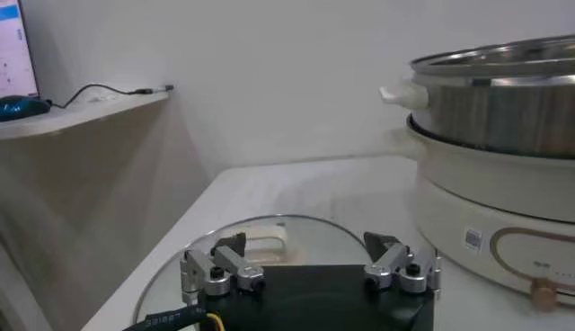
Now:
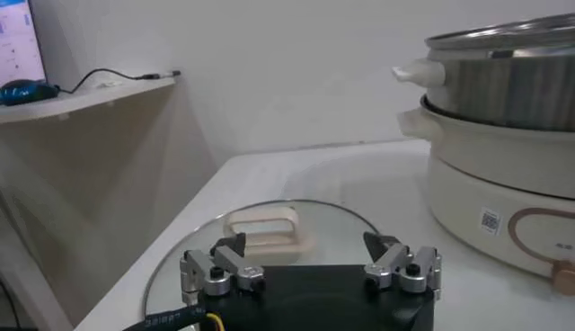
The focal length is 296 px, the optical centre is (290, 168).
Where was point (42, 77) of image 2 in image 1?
[34, 91]
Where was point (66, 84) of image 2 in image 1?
[59, 98]
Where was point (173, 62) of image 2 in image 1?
[166, 76]
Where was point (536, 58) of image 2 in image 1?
[512, 87]
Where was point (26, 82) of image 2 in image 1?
[18, 98]
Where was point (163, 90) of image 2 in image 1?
[156, 104]
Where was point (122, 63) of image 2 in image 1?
[115, 77]
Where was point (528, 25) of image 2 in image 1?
[507, 48]
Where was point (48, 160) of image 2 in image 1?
[38, 173]
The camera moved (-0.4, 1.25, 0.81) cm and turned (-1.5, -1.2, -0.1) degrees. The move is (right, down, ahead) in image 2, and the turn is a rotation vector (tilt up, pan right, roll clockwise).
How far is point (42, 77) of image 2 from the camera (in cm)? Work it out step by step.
Same point in image 1: (34, 91)
Lens distortion: small
Corrected for the turn = (34, 91) rotated by (1.5, 1.2, 0.1) degrees = (43, 84)
Disparity in y = 84 - 77 = 7 px, too small to triangulate
Depth: about 67.8 cm
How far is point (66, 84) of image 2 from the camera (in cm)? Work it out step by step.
Same point in image 1: (59, 98)
Lens distortion: small
Corrected for the turn = (59, 98) rotated by (1.5, 1.2, 0.1) degrees = (67, 91)
Disparity in y = 91 - 84 = 7 px, too small to triangulate
Depth: about 75.3 cm
